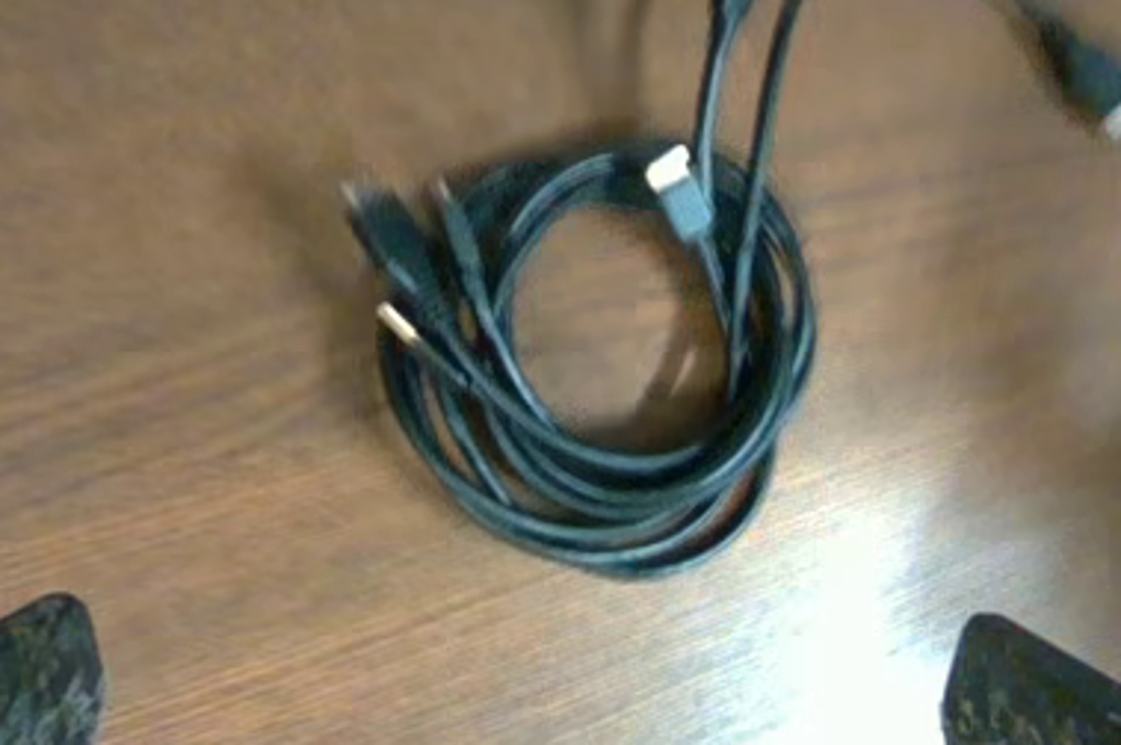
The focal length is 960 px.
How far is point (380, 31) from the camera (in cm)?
30.0
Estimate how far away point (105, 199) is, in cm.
27.1
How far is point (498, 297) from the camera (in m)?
0.28
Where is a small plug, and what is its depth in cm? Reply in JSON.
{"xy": [669, 169], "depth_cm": 29.3}
